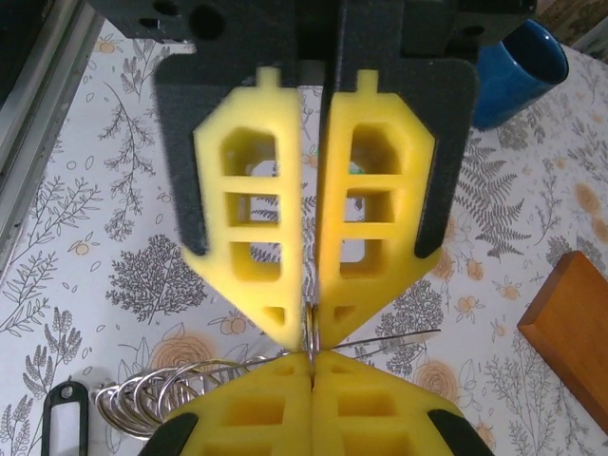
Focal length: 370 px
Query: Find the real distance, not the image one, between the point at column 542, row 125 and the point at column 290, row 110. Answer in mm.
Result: Best guess: 516 mm.
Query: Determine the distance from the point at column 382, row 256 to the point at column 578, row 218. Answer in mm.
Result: Somewhere around 455 mm.
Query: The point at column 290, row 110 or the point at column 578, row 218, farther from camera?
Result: The point at column 578, row 218, it's more distant.
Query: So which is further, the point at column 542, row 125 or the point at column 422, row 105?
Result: The point at column 542, row 125 sits farther back.
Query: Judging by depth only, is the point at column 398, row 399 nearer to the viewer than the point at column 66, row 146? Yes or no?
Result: yes
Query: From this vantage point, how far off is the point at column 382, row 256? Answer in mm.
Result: Close to 84 mm.
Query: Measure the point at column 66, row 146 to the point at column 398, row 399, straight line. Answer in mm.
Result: roughly 283 mm
